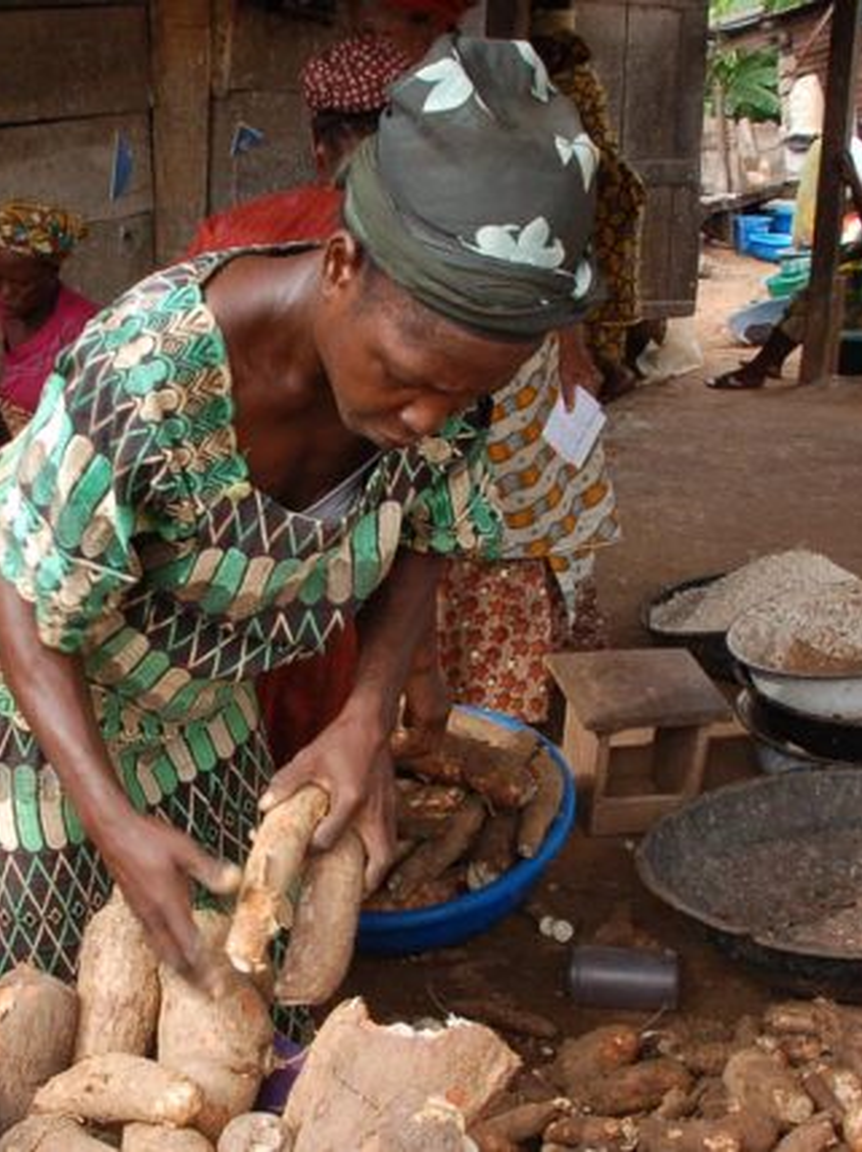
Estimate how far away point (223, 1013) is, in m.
1.568
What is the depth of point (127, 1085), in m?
1.521
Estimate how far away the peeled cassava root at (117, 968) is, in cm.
164.3
